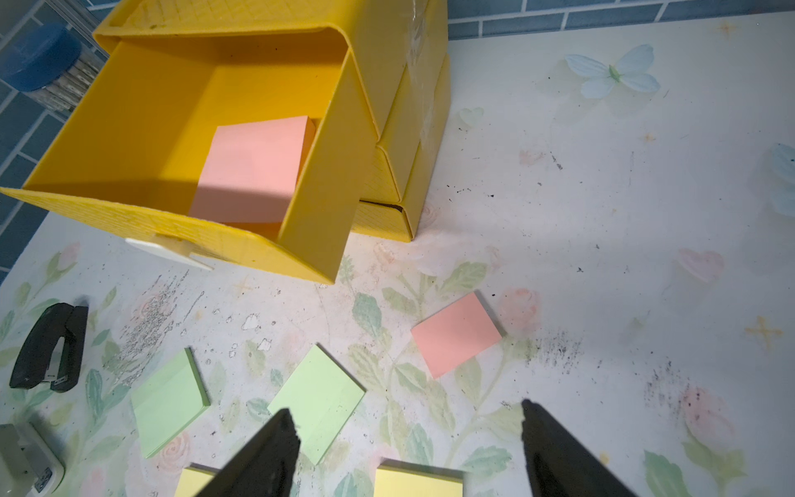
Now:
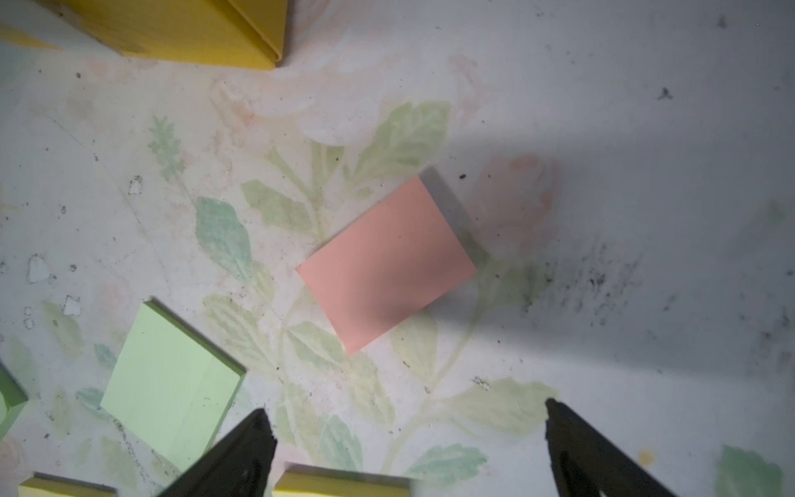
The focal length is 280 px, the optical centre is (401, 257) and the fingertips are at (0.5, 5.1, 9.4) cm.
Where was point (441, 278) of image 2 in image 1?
[484, 341]
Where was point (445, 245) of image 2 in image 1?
[486, 325]
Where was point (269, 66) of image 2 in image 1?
[407, 241]
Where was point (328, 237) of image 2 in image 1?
[425, 317]
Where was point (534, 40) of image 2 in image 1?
[523, 244]
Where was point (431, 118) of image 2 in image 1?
[478, 269]
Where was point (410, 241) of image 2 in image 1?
[468, 322]
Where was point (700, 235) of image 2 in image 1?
[607, 331]
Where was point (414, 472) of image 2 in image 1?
[466, 466]
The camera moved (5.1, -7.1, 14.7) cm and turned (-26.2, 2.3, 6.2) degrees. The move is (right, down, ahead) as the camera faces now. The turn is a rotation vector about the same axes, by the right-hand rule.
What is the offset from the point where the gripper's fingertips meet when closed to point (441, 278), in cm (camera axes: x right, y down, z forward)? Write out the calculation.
Match in image 1: (484, 341)
Lens distortion: small, but non-square pixels can throw off triangulation
Depth by eye ≈ 13.6 cm
Right of the camera = (x − centre x) × depth / focal length = (441 − 401) × 13.6 / 280 = 1.9 cm
Down from the camera = (y − centre y) × depth / focal length = (278 − 257) × 13.6 / 280 = 1.0 cm
Offset = (right, down, depth) − fingertips = (1.9, 1.0, 13.6) − (0.5, 5.1, 9.4) = (1.4, -4.1, 4.2) cm
If I closed now, would that point be between the fingertips? no
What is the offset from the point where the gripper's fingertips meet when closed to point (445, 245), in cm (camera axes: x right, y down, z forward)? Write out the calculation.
Match in image 1: (486, 325)
Lens distortion: small, but non-square pixels can throw off triangulation
Depth by eye ≈ 13.4 cm
Right of the camera = (x − centre x) × depth / focal length = (445 − 401) × 13.4 / 280 = 2.1 cm
Down from the camera = (y − centre y) × depth / focal length = (245 − 257) × 13.4 / 280 = -0.6 cm
Offset = (right, down, depth) − fingertips = (2.1, -0.6, 13.4) − (0.5, 5.1, 9.4) = (1.6, -5.7, 4.0) cm
If I closed now, would that point be between the fingertips? no
